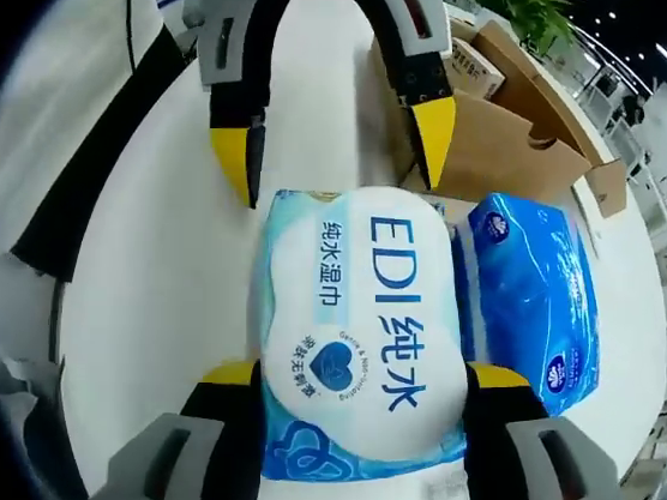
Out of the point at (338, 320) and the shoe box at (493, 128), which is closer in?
the point at (338, 320)

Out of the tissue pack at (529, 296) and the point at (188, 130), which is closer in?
the tissue pack at (529, 296)

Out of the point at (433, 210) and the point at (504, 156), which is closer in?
the point at (433, 210)

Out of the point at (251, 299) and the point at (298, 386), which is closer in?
the point at (298, 386)

